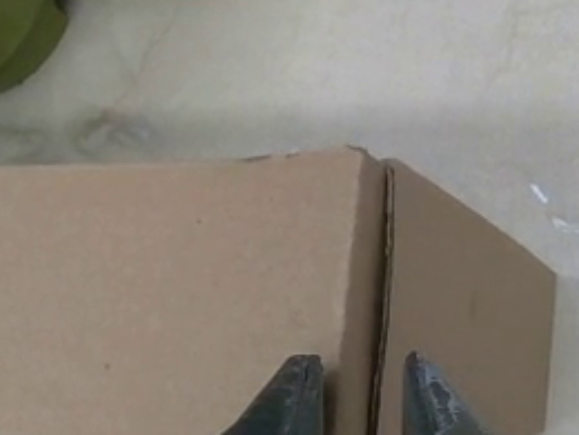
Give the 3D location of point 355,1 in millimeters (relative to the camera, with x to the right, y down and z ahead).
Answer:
(29, -93, 385)

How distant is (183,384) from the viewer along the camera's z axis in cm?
15.9

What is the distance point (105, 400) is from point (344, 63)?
245 millimetres

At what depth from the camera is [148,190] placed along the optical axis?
0.177 m

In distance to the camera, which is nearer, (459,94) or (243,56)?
(459,94)

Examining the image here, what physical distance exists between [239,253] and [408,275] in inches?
1.29

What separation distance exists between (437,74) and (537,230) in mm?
79

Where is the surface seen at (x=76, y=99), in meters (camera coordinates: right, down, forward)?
(-0.103, -0.057, 0.444)

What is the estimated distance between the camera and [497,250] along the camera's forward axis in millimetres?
233

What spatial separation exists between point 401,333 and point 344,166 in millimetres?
34

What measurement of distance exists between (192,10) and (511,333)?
9.51 inches

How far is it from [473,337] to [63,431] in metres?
0.100

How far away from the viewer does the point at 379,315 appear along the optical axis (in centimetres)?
15.8

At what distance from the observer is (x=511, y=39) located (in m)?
0.350

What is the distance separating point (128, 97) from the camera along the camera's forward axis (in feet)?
1.411

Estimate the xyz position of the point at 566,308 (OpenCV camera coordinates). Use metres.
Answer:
(0.104, 0.034, 0.319)

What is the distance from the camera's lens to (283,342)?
0.501ft

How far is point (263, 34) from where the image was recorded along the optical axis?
403 millimetres

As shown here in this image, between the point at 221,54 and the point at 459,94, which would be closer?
the point at 459,94

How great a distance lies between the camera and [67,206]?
0.184m
